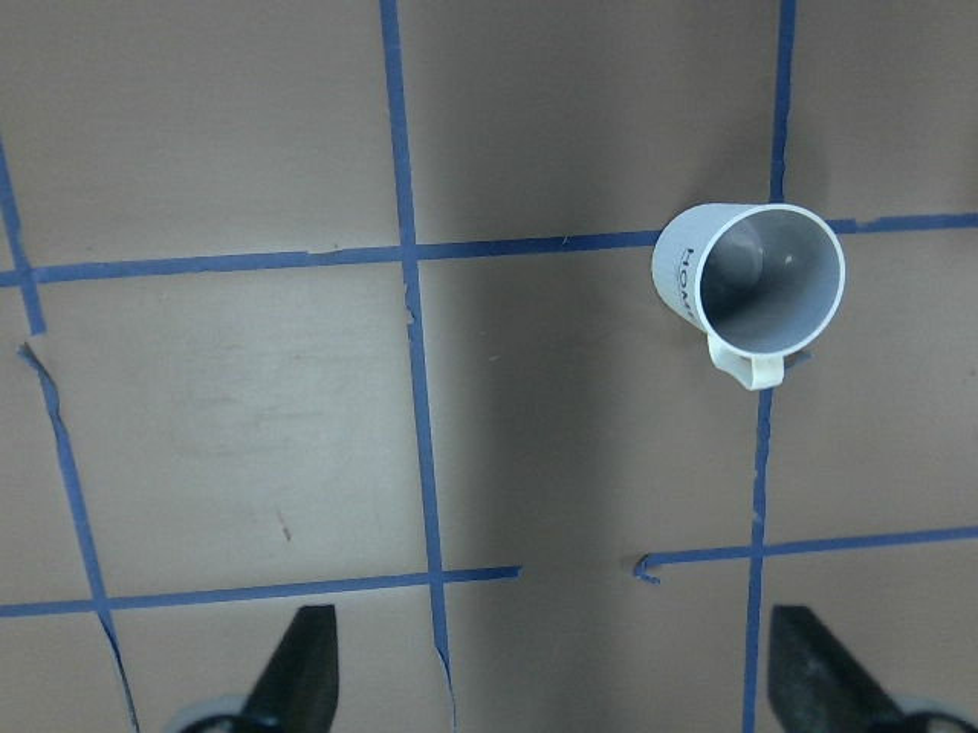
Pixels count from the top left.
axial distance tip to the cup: 32 cm
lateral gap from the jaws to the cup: 16 cm to the right
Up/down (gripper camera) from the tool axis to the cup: Up
